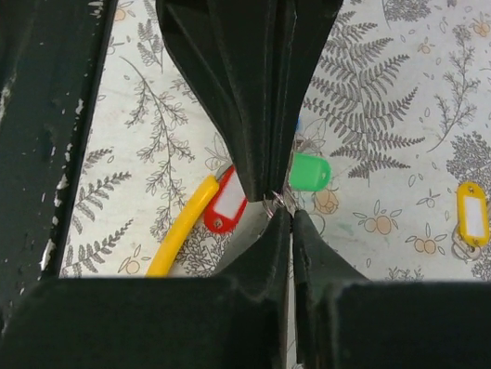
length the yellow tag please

48 mm

